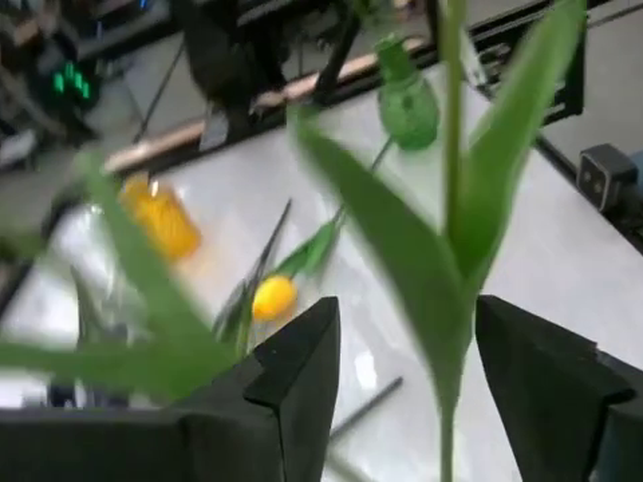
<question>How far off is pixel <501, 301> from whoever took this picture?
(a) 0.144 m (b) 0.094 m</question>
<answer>b</answer>
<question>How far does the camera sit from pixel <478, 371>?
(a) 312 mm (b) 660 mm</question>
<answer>a</answer>
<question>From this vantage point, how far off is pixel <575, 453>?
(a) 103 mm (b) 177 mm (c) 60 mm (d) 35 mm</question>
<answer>c</answer>
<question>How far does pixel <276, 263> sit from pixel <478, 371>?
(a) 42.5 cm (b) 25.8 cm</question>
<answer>b</answer>
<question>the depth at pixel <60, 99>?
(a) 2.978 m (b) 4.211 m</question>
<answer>b</answer>
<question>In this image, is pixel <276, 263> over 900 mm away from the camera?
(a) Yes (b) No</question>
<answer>b</answer>
